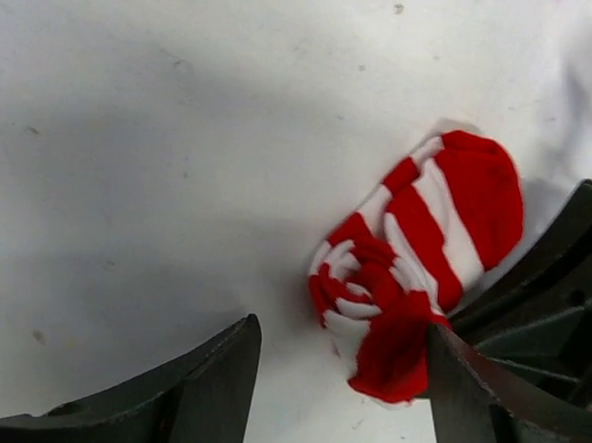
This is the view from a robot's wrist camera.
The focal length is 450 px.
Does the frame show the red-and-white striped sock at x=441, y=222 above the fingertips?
yes
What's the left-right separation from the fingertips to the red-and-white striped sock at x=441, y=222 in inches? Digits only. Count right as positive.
+1.5
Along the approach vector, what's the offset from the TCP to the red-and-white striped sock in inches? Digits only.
1.9
